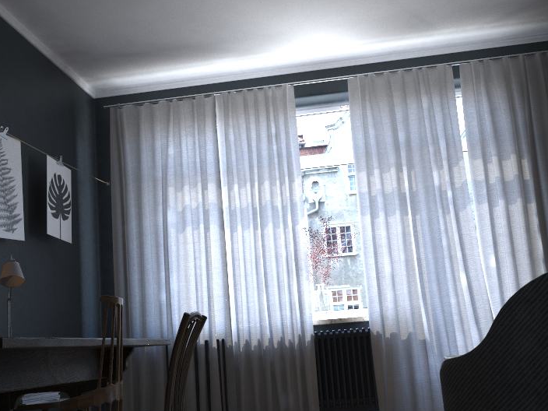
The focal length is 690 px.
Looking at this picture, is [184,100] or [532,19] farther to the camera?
[184,100]

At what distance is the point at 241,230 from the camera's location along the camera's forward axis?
5.58 metres

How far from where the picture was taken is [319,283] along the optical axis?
5805 mm

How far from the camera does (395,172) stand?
18.1 ft

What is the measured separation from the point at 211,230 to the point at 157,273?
1.84 feet

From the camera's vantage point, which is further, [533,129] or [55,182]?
[533,129]

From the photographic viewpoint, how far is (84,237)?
562 cm

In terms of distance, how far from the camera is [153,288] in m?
5.58

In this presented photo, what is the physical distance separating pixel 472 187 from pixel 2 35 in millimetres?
3591

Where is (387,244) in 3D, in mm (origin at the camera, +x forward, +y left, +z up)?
(5408, -885, -302)

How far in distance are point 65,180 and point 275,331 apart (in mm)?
1970

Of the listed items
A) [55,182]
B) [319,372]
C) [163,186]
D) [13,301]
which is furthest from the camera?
[163,186]

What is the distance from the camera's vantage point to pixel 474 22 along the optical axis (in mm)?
5403

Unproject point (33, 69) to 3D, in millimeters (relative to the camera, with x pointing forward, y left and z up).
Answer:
(5033, 1747, 986)

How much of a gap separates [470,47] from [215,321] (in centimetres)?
307

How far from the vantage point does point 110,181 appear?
5.79 metres

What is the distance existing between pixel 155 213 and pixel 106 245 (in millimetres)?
563

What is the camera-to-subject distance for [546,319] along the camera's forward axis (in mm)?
1860

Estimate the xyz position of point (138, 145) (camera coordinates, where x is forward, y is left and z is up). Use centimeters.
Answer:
(587, 115, 51)

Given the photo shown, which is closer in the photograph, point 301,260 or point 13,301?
point 13,301

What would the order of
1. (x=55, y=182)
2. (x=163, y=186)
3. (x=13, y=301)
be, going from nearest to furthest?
(x=13, y=301)
(x=55, y=182)
(x=163, y=186)

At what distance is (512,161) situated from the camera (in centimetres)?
541

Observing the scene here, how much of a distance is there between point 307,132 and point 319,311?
5.21 ft
